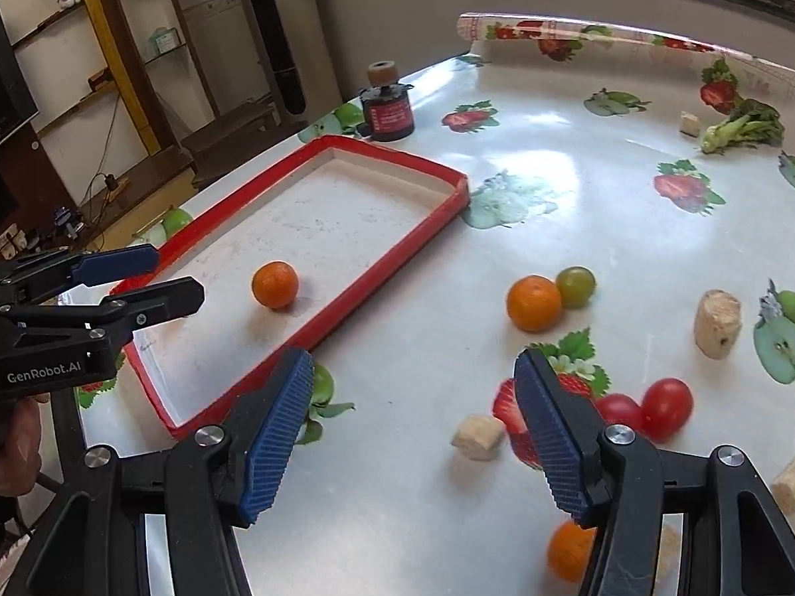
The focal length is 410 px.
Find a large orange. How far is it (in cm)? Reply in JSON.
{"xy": [534, 302], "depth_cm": 23.7}
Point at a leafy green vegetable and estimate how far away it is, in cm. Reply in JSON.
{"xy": [752, 123], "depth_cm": 34.0}
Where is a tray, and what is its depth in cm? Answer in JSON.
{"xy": [343, 210], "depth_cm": 38.0}
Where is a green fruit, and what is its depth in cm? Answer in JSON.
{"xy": [575, 282], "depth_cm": 24.7}
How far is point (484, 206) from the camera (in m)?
0.35
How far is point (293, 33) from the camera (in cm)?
173.7
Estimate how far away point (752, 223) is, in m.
0.27
